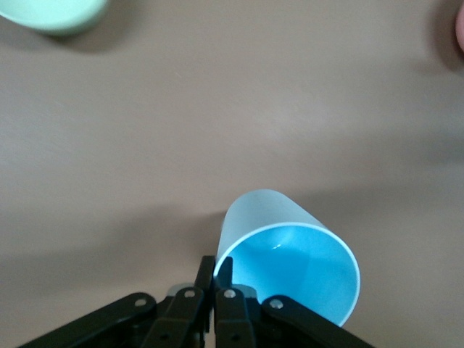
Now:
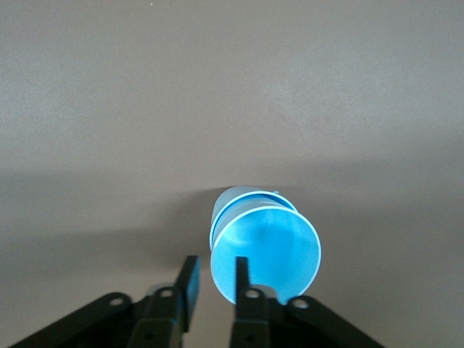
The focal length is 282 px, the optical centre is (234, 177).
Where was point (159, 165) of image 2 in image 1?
[182, 192]
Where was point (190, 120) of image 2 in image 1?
[205, 157]
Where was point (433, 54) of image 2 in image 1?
[381, 105]
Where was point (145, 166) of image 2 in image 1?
[171, 193]
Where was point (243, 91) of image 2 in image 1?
[245, 135]
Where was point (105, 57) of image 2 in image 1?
[142, 112]
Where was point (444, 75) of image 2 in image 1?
[390, 120]
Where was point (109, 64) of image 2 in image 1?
[145, 117]
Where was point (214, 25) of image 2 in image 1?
[222, 88]
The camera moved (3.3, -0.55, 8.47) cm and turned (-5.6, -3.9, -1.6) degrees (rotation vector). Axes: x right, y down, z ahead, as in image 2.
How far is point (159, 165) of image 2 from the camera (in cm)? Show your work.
Same point in image 1: (182, 192)
Lens distortion: small
Corrected for the turn = (182, 192) rotated by (5.6, 3.9, 1.6) degrees = (202, 163)
Disparity in x = 202 − 159 = 43 px
Pixels from centre = 202 − 234 = -32 px
Depth = (focal length × move right − pixels from centre × move ahead) / disparity = (282 × 3.3 − (-32) × 8.47) / 43 = (930.6 − (-271.04)) / 43 = 1201.64 / 43 = 27.9 cm
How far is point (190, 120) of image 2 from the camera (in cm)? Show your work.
Same point in image 1: (205, 157)
Lens distortion: small
Corrected for the turn = (205, 157) rotated by (5.6, 3.9, 1.6) degrees = (225, 129)
Disparity in x = 225 − 190 = 35 px
Pixels from centre = 225 − 234 = -9 px
Depth = (focal length × move right − pixels from centre × move ahead) / disparity = (282 × 3.3 − (-9) × 8.47) / 35 = (930.6 − (-76.23)) / 35 = 1006.83 / 35 = 28.8 cm
